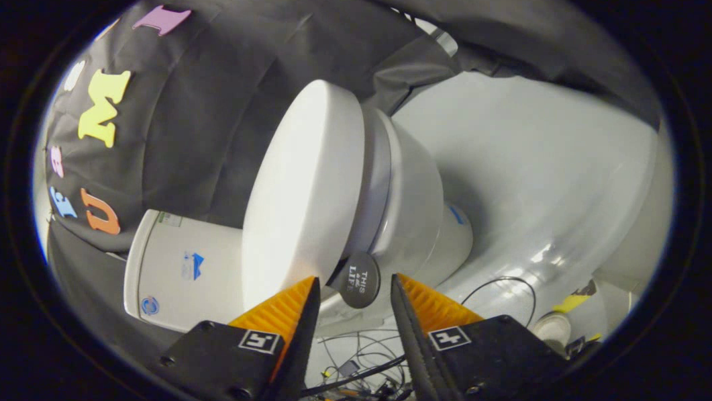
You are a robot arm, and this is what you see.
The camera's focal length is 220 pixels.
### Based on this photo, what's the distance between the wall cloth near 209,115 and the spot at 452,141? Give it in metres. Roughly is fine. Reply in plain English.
The wall cloth near 209,115 and the spot at 452,141 are 0.95 metres apart.

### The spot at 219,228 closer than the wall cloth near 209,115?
Yes.

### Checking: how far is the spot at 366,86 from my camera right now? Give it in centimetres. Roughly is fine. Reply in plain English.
Relative to the camera, the spot at 366,86 sits at a depth of 86 centimetres.

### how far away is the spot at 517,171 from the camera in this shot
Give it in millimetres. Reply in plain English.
The spot at 517,171 lies at roughly 432 millimetres from the camera.

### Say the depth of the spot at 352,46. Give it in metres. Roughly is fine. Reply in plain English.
Relative to the camera, the spot at 352,46 sits at a depth of 0.66 metres.

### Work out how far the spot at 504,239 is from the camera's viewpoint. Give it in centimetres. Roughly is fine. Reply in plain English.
Measured from the camera, the spot at 504,239 is 42 centimetres away.

